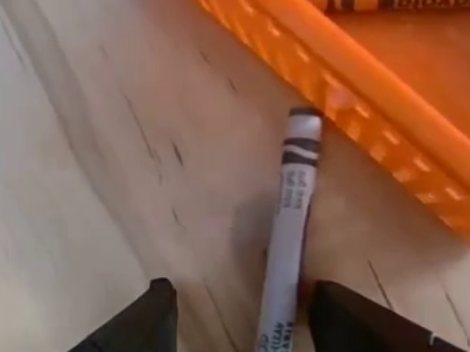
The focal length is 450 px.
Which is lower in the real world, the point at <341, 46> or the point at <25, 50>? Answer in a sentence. The point at <25, 50> is lower.
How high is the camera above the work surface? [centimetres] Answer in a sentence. It's 11.1 cm up.
